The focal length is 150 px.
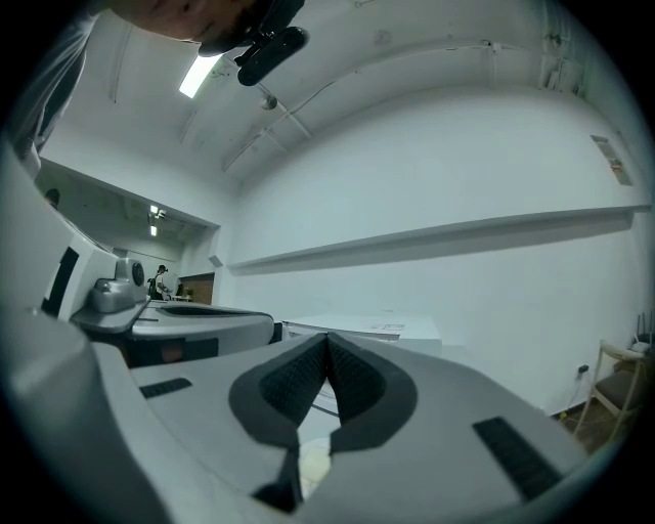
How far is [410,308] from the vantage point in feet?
2.965

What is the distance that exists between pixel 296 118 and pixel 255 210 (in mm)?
1289

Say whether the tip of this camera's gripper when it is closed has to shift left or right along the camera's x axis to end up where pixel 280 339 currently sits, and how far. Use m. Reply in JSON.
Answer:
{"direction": "left", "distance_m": 0.132}

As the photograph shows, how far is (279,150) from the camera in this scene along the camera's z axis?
6.305ft

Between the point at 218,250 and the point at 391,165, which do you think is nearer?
the point at 391,165

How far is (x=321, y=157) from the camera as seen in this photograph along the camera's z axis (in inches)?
57.15

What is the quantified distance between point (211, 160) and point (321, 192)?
2.353 metres

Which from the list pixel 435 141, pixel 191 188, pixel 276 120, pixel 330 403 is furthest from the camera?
pixel 191 188

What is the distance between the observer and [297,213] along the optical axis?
4.787ft

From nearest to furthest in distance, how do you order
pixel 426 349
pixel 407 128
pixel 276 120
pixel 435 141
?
1. pixel 426 349
2. pixel 435 141
3. pixel 407 128
4. pixel 276 120

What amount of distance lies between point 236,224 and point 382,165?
87.20 inches

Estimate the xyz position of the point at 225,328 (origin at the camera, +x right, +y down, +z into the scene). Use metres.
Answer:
(-0.065, 0.042, 0.084)

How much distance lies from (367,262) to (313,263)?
1.668 ft

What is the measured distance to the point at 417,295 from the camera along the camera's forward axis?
0.902 m

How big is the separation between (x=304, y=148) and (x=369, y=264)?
5.380ft

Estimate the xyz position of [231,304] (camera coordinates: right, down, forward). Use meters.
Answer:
(-1.477, 0.665, 2.120)

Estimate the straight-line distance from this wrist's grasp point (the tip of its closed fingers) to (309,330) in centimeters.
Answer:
31.8

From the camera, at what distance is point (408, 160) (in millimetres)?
944

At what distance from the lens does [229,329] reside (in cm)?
8.6

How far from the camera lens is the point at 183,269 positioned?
11.420ft

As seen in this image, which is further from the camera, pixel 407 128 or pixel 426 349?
pixel 407 128

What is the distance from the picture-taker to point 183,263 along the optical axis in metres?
3.572

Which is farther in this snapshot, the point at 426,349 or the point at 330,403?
the point at 330,403

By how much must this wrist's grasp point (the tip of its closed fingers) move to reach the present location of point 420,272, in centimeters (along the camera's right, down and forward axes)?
(60.9, 2.1, 81.3)

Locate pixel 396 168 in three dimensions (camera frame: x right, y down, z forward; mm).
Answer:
(509, -688, 989)

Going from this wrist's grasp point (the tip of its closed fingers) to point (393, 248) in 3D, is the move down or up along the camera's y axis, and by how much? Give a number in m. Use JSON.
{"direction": "up", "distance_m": 0.147}

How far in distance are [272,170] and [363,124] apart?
1.366 m
